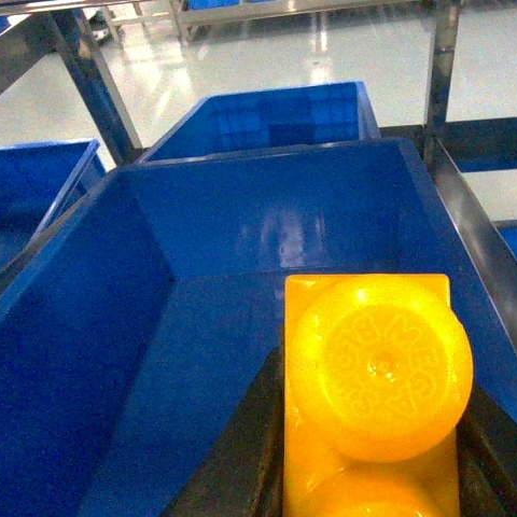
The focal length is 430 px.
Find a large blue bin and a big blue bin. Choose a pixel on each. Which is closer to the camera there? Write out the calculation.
Large blue bin: at (109, 433), depth ≈ 41.9 cm
Big blue bin: at (308, 115), depth ≈ 91.0 cm
Compare the depths: 41.9 < 91.0
Closer to the camera: large blue bin
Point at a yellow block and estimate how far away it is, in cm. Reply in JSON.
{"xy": [379, 355], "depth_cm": 6.6}
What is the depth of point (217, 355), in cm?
49.0
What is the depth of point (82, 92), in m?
0.86
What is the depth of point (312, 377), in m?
0.07
